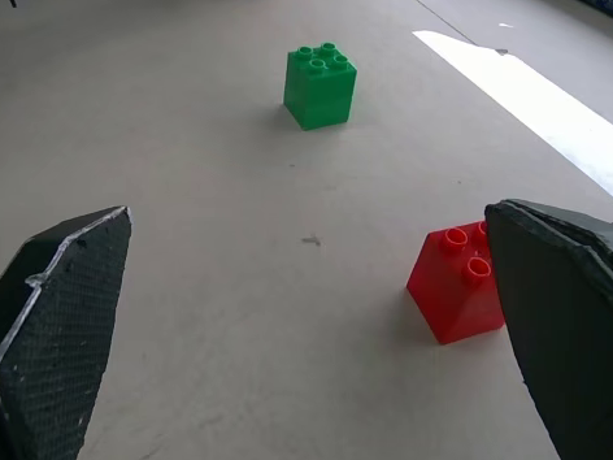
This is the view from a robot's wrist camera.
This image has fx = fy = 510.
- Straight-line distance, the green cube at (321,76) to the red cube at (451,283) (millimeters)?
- 136 millimeters
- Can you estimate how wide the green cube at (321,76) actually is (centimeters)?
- 4.0 centimeters
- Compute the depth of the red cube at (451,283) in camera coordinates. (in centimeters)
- 19.1 centimeters
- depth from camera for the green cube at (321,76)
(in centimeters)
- 28.2 centimeters
